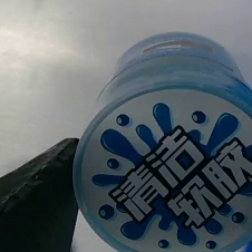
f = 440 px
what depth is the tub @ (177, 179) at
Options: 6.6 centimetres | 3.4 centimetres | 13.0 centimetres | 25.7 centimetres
13.0 centimetres
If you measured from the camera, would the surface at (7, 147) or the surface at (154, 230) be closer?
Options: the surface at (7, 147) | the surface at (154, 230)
the surface at (154, 230)
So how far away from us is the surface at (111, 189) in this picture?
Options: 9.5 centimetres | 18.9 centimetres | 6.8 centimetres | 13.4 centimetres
13.4 centimetres
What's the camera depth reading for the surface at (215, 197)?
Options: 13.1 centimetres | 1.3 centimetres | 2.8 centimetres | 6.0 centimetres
13.1 centimetres
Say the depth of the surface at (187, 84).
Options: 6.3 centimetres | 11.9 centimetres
11.9 centimetres
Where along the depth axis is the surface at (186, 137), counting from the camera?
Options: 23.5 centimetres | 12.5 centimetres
12.5 centimetres
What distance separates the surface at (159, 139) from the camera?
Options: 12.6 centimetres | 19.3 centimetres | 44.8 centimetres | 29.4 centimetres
12.6 centimetres
